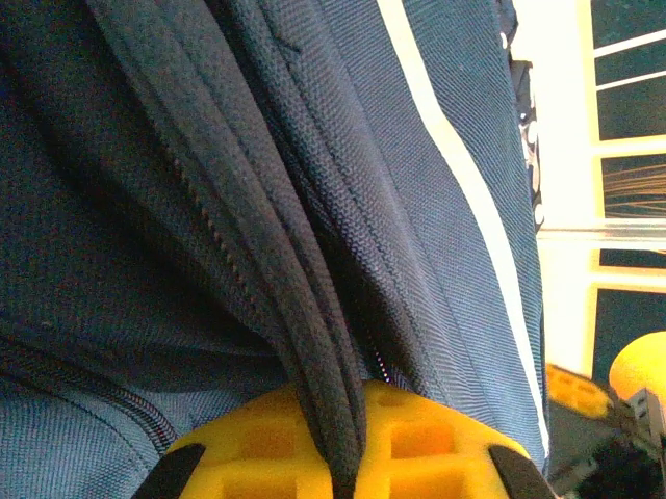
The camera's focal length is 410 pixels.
**Question:** How far off is pixel column 51, row 322 from whoever took this picture? Answer in a sentence.
**Answer:** It's about 81 mm away.

**Question:** Does pixel column 603, row 319 lie farther from the camera than pixel column 263, row 224? (yes/no)
**Answer:** Yes.

**Question:** the depth at pixel column 136, row 150? Answer in a sentence.
**Answer:** I'd estimate 75 mm.

**Question:** Pixel column 61, row 179 is how far from the camera? Tell me briefly.
**Answer:** 82 mm, roughly.

**Question:** What distance is there between pixel column 63, row 40 and pixel column 61, row 179? Tell me briefly.
**Answer:** About 26 mm.

**Question:** distance camera pixel column 287, row 318
Tell me briefly.
**Answer:** About 65 mm from the camera.

